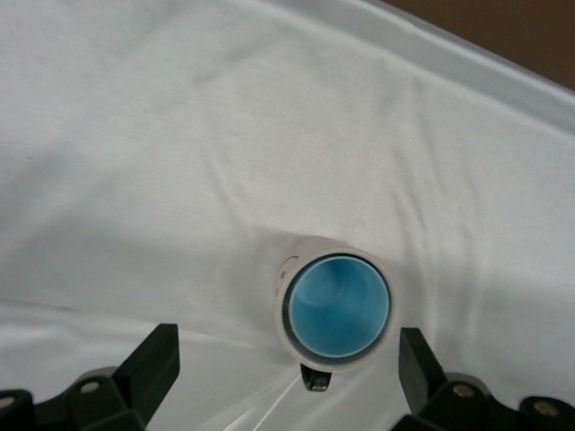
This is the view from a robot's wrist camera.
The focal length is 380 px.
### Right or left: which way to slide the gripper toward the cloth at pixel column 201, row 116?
left

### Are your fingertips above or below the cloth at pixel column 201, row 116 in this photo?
below

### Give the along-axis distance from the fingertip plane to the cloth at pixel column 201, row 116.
183 millimetres

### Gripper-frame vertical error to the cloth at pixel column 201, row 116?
up: 124 millimetres

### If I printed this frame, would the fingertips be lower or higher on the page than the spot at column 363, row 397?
higher

